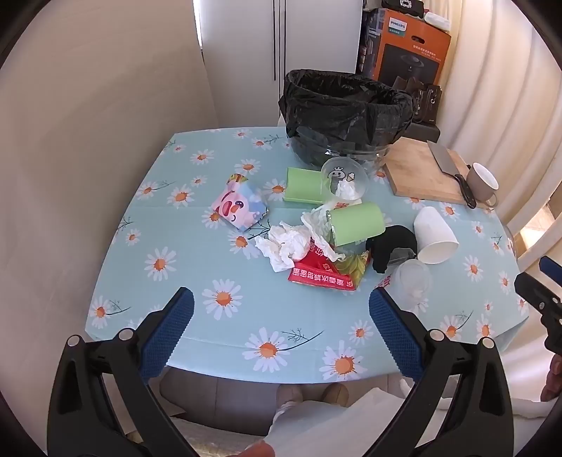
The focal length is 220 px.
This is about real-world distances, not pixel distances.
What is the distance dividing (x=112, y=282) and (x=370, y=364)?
0.448m

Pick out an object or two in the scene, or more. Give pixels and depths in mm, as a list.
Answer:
- black cloth [390, 246]: 288 mm
- red wrapper [316, 274]: 293 mm
- green cup [355, 223]: 301 mm

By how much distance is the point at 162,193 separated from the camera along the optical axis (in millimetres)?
423

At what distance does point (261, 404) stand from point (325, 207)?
35.05 inches

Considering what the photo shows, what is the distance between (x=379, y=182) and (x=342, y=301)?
288 mm

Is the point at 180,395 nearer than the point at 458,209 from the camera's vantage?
No

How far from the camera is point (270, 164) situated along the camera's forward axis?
46.9 centimetres

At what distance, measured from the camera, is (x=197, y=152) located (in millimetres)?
508

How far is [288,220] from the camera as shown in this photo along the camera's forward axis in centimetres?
37.8

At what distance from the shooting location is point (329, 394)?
70.1 cm

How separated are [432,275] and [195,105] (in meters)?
0.982

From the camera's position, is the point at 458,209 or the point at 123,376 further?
the point at 458,209

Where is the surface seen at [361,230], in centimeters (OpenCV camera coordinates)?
(11.7, 0.2, 29.9)

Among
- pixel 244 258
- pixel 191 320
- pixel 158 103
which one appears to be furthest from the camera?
pixel 158 103

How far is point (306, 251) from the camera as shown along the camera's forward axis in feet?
1.015

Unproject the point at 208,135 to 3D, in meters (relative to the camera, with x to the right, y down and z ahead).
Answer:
(-0.206, -0.266, 0.556)

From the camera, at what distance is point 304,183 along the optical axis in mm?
398

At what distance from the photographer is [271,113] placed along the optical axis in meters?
1.394
